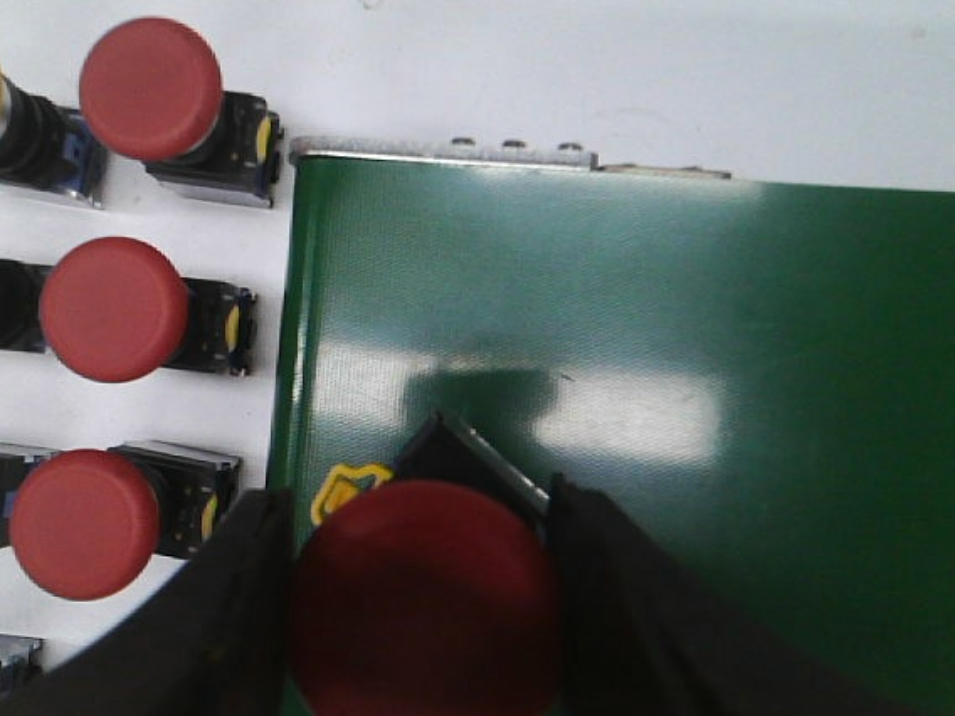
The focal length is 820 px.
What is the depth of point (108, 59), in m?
0.217
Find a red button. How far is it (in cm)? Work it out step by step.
Position in the image: (426, 604)
Endpoints: (291, 626), (559, 626)
Size in pixels = 559 - 291 = 268 px
Actual size ≈ 3.6 cm
Depth = focal length × actual size / size in pixels = 820 × 3.6 / 268 = 11.0 cm
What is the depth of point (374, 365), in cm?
21.1
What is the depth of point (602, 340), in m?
0.206
